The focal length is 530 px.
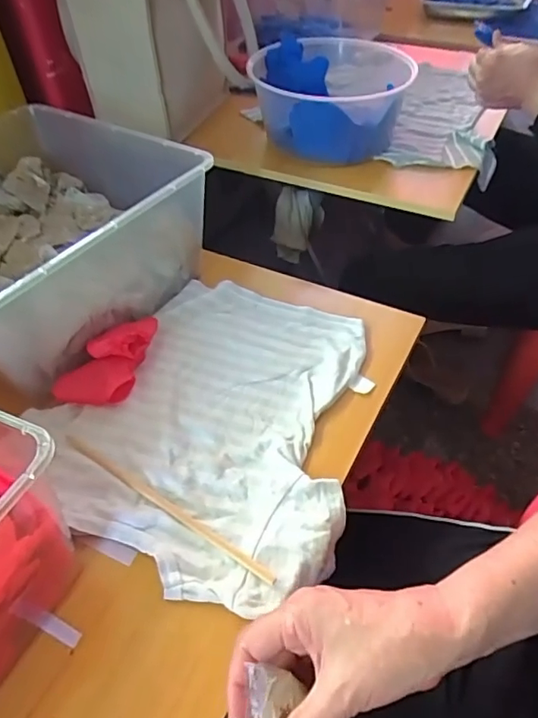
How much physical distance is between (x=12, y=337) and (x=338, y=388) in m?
0.297

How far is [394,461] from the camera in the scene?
89.8cm

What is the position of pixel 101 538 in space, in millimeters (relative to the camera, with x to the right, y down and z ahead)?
(-128, 138, 421)

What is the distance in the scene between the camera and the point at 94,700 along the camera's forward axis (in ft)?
1.166

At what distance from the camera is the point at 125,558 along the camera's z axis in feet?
1.348

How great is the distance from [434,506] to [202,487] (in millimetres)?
524

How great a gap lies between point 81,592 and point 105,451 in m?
0.118

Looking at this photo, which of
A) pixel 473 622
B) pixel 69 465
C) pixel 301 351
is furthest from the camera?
pixel 301 351

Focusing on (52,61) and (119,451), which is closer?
(119,451)

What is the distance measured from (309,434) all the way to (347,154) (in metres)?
0.445

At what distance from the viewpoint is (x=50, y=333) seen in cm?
50.4

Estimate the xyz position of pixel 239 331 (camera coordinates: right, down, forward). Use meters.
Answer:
(-0.031, -0.030, 0.571)

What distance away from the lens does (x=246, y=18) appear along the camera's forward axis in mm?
796

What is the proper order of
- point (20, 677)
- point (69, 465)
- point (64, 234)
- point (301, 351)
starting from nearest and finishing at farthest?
point (20, 677), point (69, 465), point (301, 351), point (64, 234)

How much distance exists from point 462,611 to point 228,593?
0.168m

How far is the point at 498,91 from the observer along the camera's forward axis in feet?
2.312

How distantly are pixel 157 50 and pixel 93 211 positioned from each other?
9.71 inches

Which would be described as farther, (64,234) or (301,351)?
(64,234)

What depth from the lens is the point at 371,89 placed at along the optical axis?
37.24 inches

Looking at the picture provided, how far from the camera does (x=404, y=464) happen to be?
2.941 ft

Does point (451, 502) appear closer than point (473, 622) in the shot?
No

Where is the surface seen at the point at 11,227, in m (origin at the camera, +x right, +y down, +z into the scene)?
(-0.281, -0.145, 0.598)

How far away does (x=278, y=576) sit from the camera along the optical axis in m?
0.391
